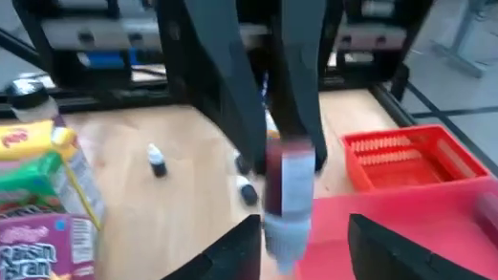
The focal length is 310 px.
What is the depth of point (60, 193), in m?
0.288
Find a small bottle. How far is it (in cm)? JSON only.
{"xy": [33, 104], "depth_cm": 40.0}
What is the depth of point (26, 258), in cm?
25.0
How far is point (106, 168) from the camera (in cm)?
45.2
